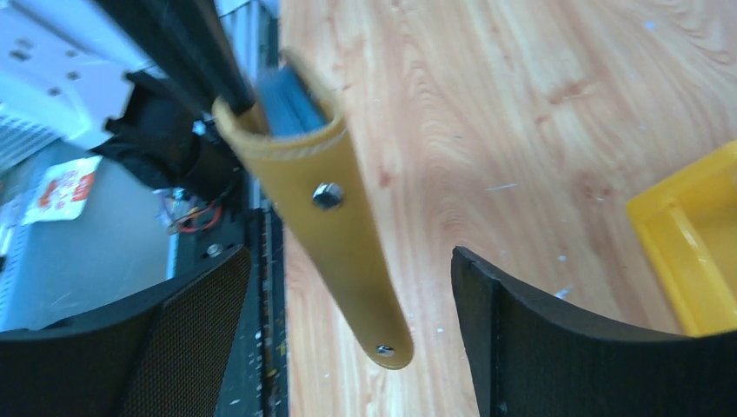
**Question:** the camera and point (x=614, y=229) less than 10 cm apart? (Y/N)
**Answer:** N

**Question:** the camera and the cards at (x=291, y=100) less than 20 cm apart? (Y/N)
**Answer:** Y

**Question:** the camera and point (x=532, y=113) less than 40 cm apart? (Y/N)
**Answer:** Y

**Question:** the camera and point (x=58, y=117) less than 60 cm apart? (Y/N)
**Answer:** Y

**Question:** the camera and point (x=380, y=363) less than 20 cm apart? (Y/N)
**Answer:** Y

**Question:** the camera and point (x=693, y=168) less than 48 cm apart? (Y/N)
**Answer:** Y

